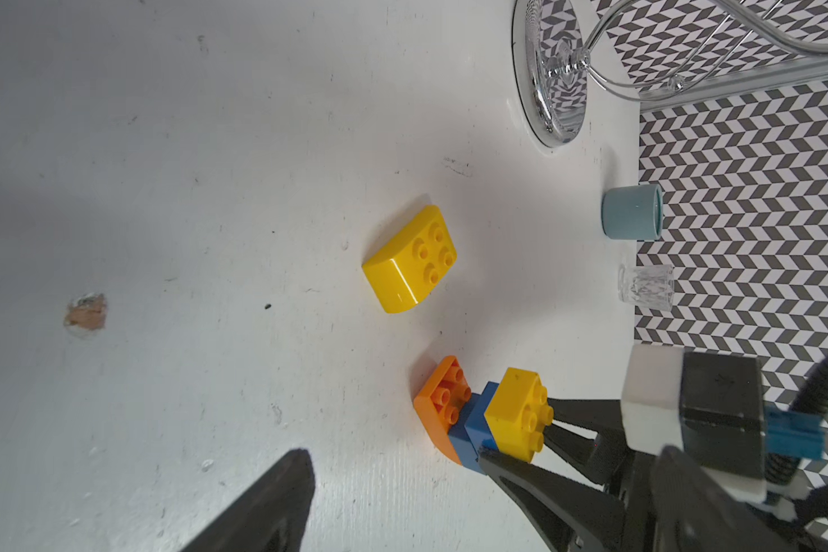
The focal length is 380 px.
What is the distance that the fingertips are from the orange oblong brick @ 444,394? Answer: 154 mm.
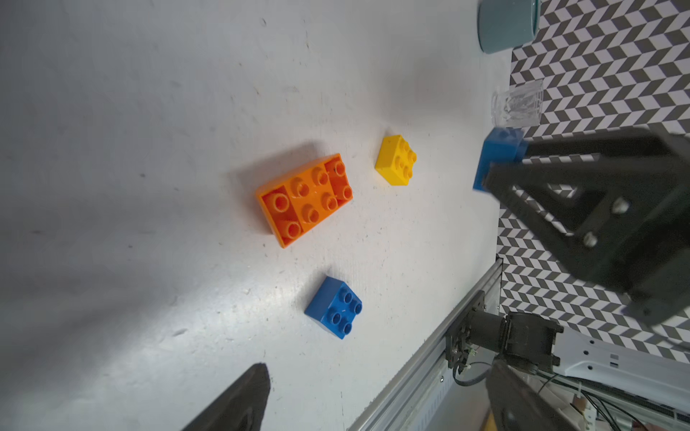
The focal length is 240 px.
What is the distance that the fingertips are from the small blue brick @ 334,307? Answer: 89 mm.
